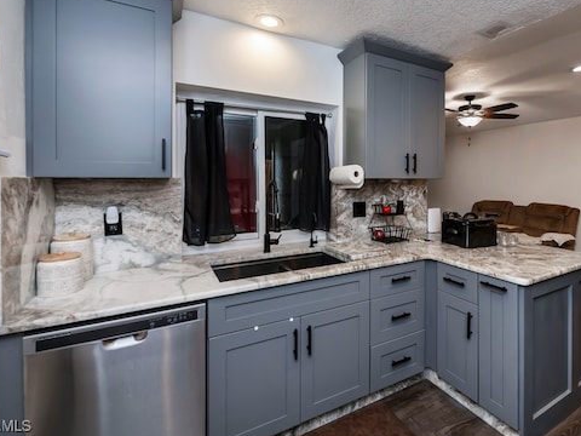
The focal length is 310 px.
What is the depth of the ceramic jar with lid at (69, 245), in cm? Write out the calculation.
Endpoints: (85, 232), (85, 280)
Actual size ≈ 24.1 cm
Size in pixels = 280 - 232 = 48 px
Depth = focal length × actual size / size in pixels = 310 × 24.1 / 48 = 155.6 cm
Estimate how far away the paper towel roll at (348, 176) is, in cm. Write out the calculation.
Endpoints: (328, 176), (364, 176)
Actual size ≈ 26.0 cm
Size in pixels = 364 - 328 = 36 px
Depth = focal length × actual size / size in pixels = 310 × 26.0 / 36 = 223.9 cm
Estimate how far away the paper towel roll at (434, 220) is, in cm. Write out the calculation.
Endpoints: (434, 207), (434, 233)
Actual size ≈ 24.4 cm
Size in pixels = 233 - 207 = 26 px
Depth = focal length × actual size / size in pixels = 310 × 24.4 / 26 = 290.9 cm
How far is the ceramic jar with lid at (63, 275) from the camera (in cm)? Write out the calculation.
Endpoints: (35, 275), (83, 275)
Actual size ≈ 20.7 cm
Size in pixels = 83 - 35 = 48 px
Depth = focal length × actual size / size in pixels = 310 × 20.7 / 48 = 133.7 cm
